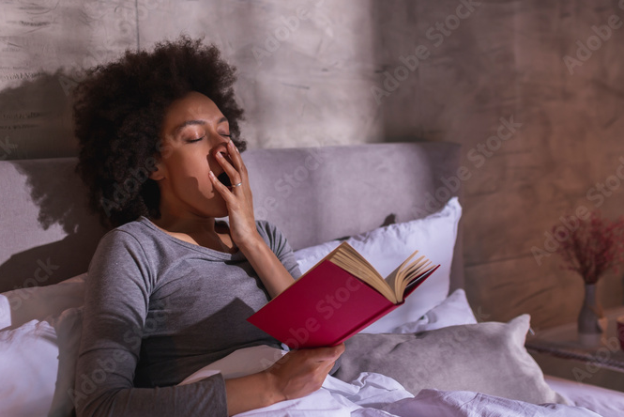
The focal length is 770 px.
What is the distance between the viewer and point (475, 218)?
2626 mm

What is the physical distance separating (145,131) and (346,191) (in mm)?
667

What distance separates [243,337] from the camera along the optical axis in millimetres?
1586

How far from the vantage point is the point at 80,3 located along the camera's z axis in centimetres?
188

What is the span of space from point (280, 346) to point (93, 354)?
40cm

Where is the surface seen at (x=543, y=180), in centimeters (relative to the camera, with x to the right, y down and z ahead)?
(87, -10, 283)

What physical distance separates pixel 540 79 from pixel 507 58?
0.19m

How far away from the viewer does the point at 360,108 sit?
238 centimetres

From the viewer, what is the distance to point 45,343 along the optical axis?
1476mm

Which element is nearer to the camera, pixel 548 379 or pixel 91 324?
pixel 91 324

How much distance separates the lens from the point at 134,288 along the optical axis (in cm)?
148

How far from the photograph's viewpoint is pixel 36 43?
72.2 inches

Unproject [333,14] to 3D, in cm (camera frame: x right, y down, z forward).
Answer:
(7, -58, 230)

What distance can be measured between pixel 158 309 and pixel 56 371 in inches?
8.5

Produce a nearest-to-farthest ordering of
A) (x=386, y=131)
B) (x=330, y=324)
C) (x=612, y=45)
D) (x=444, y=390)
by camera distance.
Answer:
(x=330, y=324) → (x=444, y=390) → (x=386, y=131) → (x=612, y=45)

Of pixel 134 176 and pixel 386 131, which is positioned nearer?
pixel 134 176

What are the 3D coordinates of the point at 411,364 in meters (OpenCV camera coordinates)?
(0.21, 0.34, 1.65)

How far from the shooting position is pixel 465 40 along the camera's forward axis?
257 centimetres

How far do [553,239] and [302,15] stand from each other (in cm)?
132

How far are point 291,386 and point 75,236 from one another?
687mm

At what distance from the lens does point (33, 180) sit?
1.71 metres

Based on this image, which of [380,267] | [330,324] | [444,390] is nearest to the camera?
[330,324]

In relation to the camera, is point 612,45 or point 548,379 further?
point 612,45
